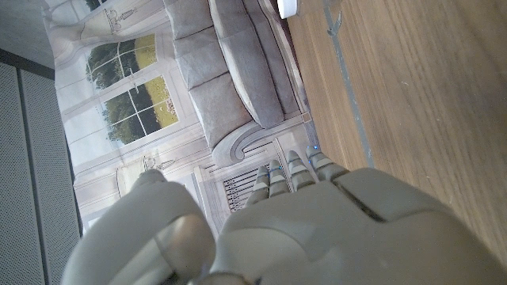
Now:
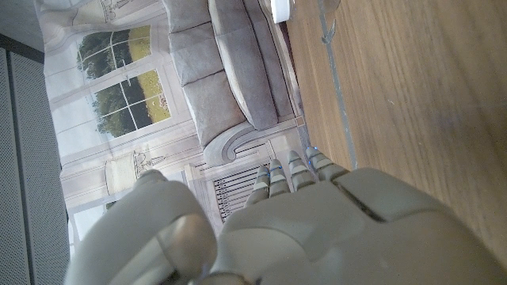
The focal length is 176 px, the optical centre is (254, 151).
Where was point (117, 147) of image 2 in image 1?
[128, 153]
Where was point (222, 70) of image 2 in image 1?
[226, 71]
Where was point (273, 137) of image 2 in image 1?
[280, 134]
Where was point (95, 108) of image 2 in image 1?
[105, 117]
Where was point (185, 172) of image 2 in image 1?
[195, 174]
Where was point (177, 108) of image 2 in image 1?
[184, 112]
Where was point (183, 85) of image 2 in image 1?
[189, 89]
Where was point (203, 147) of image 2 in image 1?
[212, 149]
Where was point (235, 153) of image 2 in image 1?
[243, 152]
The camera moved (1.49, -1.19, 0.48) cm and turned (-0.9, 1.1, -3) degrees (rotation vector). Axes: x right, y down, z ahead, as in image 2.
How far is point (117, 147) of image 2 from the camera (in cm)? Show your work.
In image 1: (128, 153)
Lens distortion: small
Corrected for the turn = (128, 153) rotated by (0.9, -1.1, 3) degrees = (123, 143)
Disparity in x = 123 − 117 = 6 px, too small to triangulate
Depth by eye ≈ 58.0 cm
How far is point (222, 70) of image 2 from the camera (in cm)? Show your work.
In image 1: (226, 71)
Lens distortion: small, but non-square pixels can throw off triangulation
Depth by eye ≈ 53.9 cm
